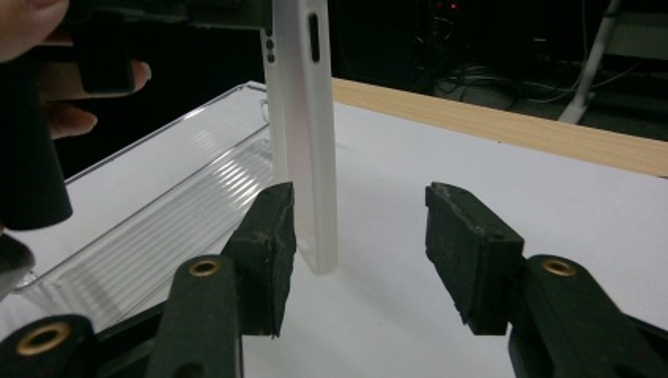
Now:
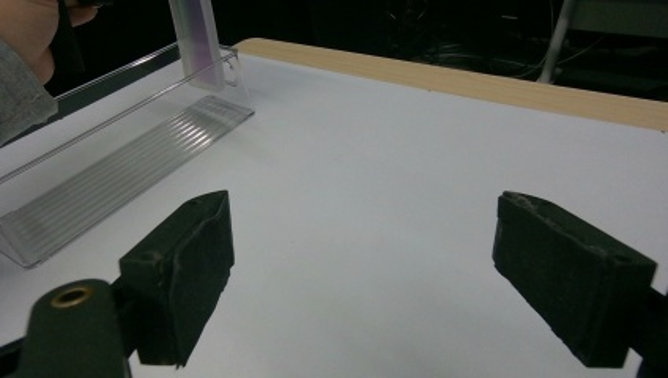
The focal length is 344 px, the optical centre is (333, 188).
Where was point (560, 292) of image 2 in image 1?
on the gripper
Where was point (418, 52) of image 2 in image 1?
[443, 74]
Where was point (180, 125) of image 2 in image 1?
[231, 174]
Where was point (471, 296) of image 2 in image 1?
out of view
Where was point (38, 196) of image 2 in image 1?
[96, 251]
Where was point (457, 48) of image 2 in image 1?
[484, 70]
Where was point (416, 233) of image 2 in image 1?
hidden
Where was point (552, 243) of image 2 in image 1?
on the gripper
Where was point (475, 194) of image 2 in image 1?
hidden
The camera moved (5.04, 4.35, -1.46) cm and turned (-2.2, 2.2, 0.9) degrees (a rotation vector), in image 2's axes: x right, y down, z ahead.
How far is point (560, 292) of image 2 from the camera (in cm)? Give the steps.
Same point in image 1: it moves with the camera, so can't triangulate
Depth by eye ≈ 7.2 cm
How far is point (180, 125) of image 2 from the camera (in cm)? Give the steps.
Same point in image 1: (231, 174)
Lens distortion: small
Without the rotation = (231, 174) rotated by (2.2, -2.2, -0.9) degrees = (216, 162)
Shift in y = 162 - 125 = 37 px
Pixels from centre = 162 - 188 = -26 px
Depth = (focal length × move down - pixels from centre × move ahead) / shift = (344 × 4.35 - (-26) × (-1.46)) / 37 = (1496.4 - 37.96) / 37 = 1458.44 / 37 = 39.4 cm
